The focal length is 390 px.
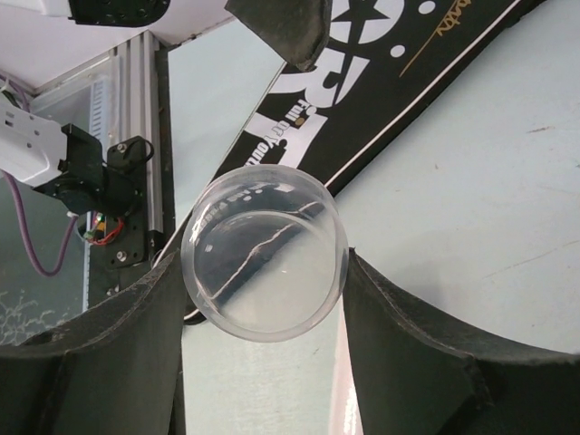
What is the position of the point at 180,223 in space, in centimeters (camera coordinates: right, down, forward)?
(-14.8, 0.8, 52.3)

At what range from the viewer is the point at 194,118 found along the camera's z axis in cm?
57.1

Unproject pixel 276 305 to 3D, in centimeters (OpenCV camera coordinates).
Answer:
(-0.5, 3.0, 13.1)

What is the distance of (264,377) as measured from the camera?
1.396ft

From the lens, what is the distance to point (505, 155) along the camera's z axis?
401 mm

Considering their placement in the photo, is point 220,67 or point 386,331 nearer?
point 386,331

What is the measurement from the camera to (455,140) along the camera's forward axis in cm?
42.3

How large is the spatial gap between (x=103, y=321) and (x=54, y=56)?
0.779 metres

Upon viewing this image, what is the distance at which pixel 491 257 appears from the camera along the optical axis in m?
0.380

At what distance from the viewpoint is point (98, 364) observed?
0.204 ft

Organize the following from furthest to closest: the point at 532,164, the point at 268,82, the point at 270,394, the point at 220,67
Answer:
the point at 220,67, the point at 268,82, the point at 270,394, the point at 532,164

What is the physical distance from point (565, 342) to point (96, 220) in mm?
580

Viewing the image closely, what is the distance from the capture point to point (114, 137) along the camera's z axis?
618mm

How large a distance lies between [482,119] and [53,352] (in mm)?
450

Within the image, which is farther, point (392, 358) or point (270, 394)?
point (270, 394)

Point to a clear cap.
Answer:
(265,265)

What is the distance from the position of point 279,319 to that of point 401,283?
297 mm

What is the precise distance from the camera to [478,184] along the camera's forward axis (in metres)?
0.402
